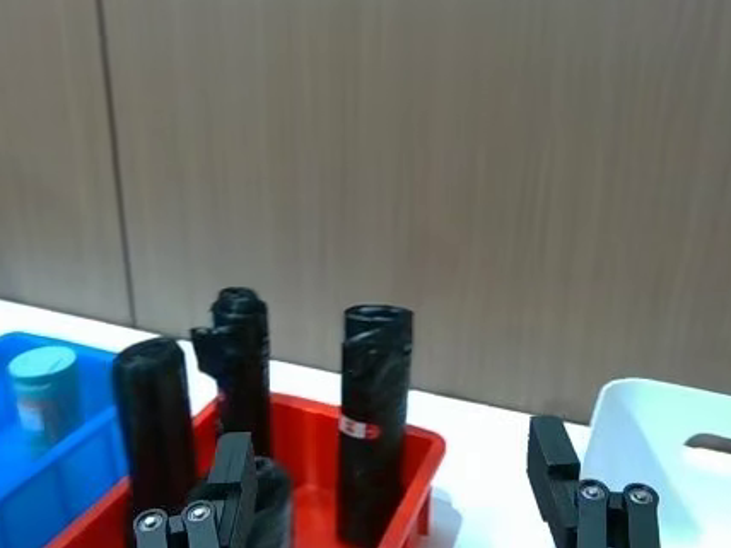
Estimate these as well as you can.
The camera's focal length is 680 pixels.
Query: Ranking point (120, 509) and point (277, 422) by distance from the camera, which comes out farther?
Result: point (277, 422)
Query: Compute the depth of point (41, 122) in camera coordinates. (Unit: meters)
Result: 0.714
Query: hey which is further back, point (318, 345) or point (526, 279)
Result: point (318, 345)
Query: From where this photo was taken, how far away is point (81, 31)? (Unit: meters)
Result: 0.656
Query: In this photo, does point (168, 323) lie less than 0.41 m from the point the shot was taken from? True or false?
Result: false
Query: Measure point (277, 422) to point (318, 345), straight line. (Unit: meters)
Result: 0.185
